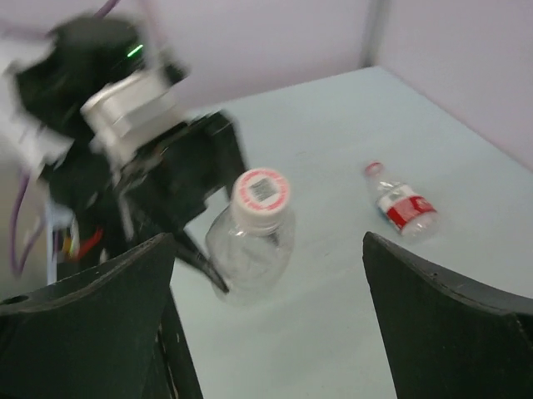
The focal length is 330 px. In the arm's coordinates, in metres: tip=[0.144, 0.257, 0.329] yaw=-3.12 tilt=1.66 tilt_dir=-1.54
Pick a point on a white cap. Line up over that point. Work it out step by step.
White cap: at (261, 191)
Going straight down, the gripper lands: below the picture
Gap right in the picture ≈ -0.003 m
Gap up in the picture ≈ 0.029 m
Picture right, in the arm's axes = (cos(yaw), sin(yaw)) = (cos(-3.12), sin(-3.12)) = (-1.000, -0.022)
Picture up, in the arm's axes = (-sin(yaw), cos(yaw)) = (0.022, -1.000)
Move = gap right × picture right + gap up × picture up = -0.003 × (-1.000, -0.022) + 0.029 × (0.022, -1.000) = (0.004, -0.029) m
Goal = tip + move = (0.144, 0.257) + (0.004, -0.029) = (0.148, 0.228) m
Distance to move = √(0.004² + (-0.029)²) = 0.029 m
Lined up before the move (within 0.02 m)? 0.029 ≥ 0.02, so no
